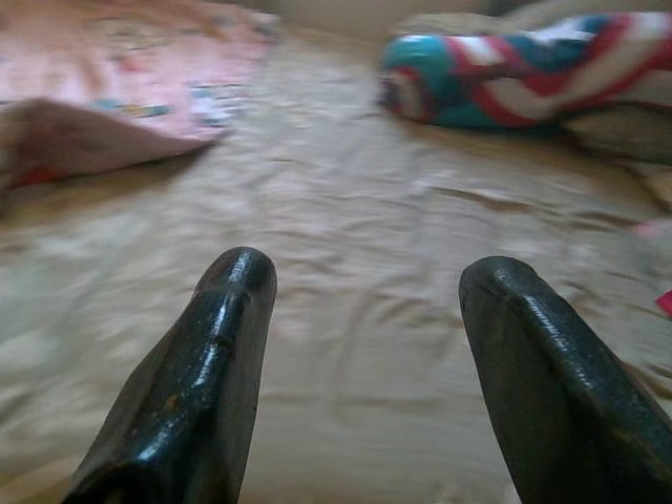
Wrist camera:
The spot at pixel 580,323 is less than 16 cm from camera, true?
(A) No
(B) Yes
(B) Yes
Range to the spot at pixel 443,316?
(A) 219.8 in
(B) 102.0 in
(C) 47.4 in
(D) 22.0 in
(D) 22.0 in
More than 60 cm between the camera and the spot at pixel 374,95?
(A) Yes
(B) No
(A) Yes
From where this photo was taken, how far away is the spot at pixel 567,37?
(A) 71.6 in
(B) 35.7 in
(B) 35.7 in
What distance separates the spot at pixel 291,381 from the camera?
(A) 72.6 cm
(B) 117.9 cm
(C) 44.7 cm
(C) 44.7 cm
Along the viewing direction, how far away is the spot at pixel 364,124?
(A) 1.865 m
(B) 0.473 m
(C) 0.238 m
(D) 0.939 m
(D) 0.939 m
